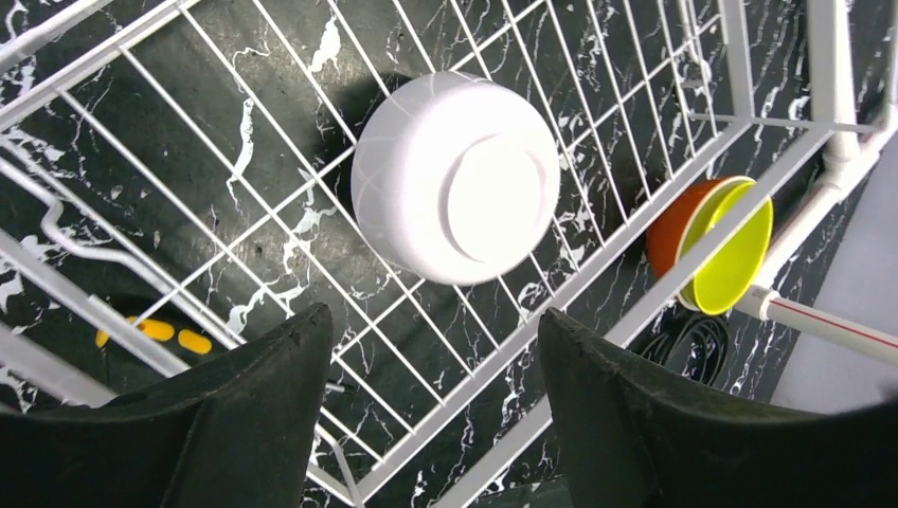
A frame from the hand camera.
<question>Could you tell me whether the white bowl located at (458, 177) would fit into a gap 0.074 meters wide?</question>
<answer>No</answer>
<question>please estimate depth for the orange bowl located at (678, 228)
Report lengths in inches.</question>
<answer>Roughly 14.4 inches</answer>
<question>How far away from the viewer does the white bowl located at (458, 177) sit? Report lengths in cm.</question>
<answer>Roughly 19.7 centimeters</answer>
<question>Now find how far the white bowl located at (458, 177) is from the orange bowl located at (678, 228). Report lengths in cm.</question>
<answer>Roughly 24.9 centimeters</answer>
